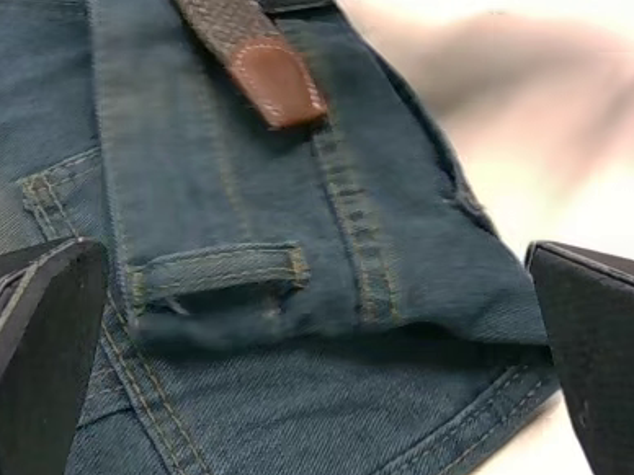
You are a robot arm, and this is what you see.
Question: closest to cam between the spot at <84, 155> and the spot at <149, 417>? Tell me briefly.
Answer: The spot at <149, 417> sits closer.

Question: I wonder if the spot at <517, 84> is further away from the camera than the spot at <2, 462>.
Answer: yes

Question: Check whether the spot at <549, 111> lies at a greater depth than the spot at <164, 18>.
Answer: yes

